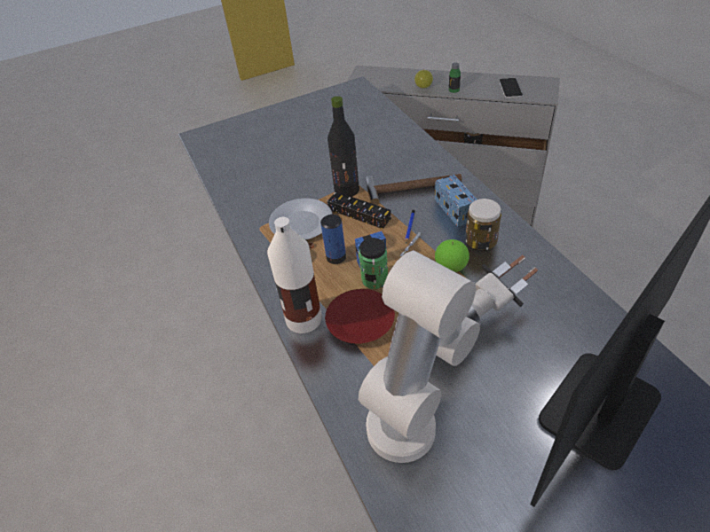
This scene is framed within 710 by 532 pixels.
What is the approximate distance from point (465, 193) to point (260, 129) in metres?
0.814

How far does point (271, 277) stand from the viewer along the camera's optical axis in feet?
4.749

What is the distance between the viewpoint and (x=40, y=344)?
8.301 feet

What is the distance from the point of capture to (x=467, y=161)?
2350 millimetres

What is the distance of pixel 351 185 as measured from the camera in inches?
63.87

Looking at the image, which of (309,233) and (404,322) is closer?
(404,322)

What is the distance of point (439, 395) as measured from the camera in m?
1.017

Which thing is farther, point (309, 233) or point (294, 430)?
point (294, 430)

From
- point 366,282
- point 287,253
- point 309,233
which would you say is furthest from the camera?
point 309,233

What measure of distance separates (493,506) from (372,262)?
578 millimetres

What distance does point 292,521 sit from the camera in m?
1.901

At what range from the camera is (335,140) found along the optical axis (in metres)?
1.513

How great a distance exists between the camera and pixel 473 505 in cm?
100.9

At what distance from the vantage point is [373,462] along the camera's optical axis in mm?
1080

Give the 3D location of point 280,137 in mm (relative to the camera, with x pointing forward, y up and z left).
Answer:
(1901, 437, 256)

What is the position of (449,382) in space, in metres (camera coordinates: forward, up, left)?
(1.190, -0.249, -0.202)

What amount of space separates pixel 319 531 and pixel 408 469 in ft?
3.202

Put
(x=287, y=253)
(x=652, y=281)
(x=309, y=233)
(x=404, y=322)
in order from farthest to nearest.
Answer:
(x=309, y=233) > (x=287, y=253) > (x=404, y=322) > (x=652, y=281)

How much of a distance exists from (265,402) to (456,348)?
129.4cm

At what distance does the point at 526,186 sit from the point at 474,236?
3.527 ft

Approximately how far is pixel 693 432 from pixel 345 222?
3.116 ft

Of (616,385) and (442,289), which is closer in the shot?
(442,289)

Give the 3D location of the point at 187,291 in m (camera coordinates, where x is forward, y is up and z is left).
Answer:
(2.690, -0.122, 0.806)
